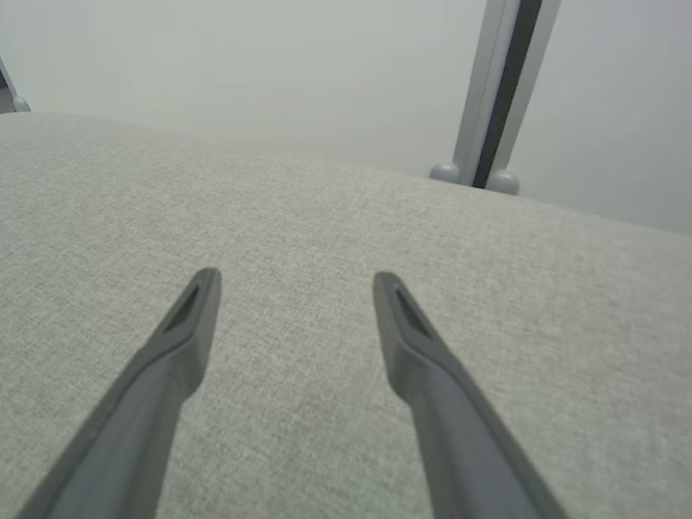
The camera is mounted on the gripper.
Q: How long would a straight line from pixel (236, 240) to pixel (640, 2) be? [cm]
A: approximately 46.7 centimetres
Q: Which of pixel (601, 139) and pixel (25, 400) is at the greater distance from the camera?
A: pixel (601, 139)
Q: what is distance of pixel (236, 240) to the camera
[cm]
A: approximately 20.9 centimetres
Q: Check which of pixel (173, 245) and pixel (182, 501) is farther from the camera.
A: pixel (173, 245)
Q: If I'm looking through this camera, how far away is pixel (640, 2)? [cm]
A: approximately 39.7 centimetres
Q: does pixel (54, 221) sit further than 50 centimetres away from the lens
A: no
Q: Length of the straight line joining pixel (25, 400) and pixel (173, 245)? [cm]
A: approximately 9.9 centimetres
